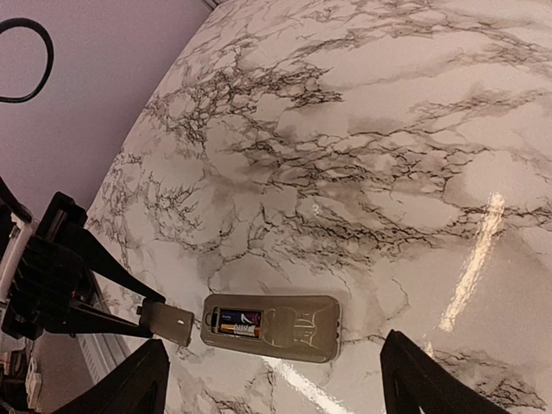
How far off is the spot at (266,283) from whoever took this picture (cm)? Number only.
25.3

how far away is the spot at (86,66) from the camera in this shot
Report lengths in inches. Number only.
22.8

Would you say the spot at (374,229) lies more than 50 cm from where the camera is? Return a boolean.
False

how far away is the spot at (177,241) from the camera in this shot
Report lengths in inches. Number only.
14.0

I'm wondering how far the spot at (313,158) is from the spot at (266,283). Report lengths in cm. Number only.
12.3

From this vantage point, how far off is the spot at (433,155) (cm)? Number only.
20.3

